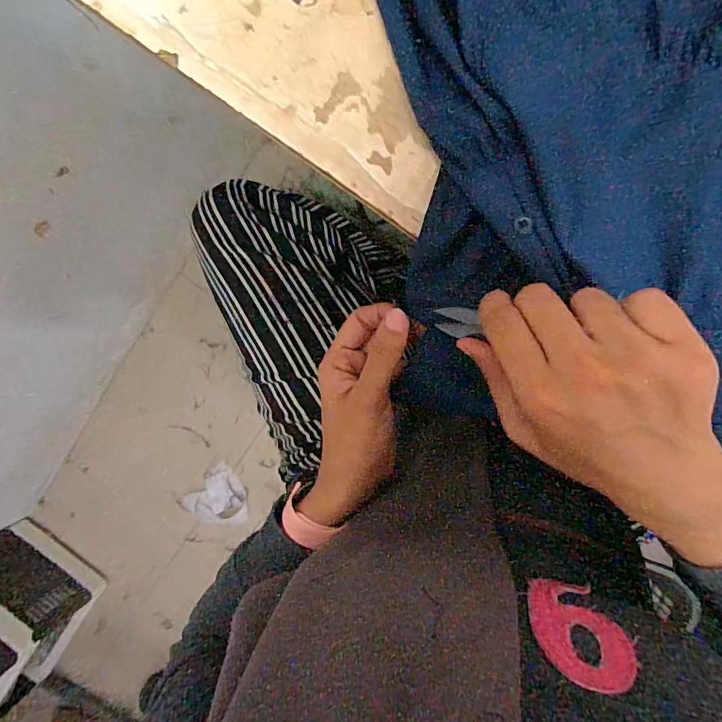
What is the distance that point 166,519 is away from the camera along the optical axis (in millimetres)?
1392

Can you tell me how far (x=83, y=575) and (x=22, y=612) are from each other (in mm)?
134

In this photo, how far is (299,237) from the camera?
556mm

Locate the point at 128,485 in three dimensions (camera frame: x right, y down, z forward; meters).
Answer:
(-0.649, 0.349, 1.286)

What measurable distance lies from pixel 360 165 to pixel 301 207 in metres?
0.28

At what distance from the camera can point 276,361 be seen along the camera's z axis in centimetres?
51.1

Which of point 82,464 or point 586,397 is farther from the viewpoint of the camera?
point 82,464

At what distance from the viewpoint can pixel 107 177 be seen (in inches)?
32.22

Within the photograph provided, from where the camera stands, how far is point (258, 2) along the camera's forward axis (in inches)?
12.58

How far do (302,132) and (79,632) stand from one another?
1.60 metres

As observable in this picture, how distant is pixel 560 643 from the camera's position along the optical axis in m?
0.22

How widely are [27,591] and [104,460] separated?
0.33 meters

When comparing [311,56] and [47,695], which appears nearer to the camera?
[311,56]

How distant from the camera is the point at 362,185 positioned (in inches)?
12.71

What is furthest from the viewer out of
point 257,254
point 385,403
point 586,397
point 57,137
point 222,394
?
point 222,394

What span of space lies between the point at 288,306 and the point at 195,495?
83.6 centimetres

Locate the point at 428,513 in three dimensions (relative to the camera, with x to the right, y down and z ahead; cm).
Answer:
(4.3, 9.8, 29.7)

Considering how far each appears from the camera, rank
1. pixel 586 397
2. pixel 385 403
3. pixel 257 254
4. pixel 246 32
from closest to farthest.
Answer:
pixel 586 397, pixel 385 403, pixel 246 32, pixel 257 254

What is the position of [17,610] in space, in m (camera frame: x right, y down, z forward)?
(-0.808, 0.586, 1.081)

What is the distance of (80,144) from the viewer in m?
0.75

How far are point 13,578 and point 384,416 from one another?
124.0 centimetres

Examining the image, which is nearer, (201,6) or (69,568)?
(201,6)

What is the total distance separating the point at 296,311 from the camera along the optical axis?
20.21 inches
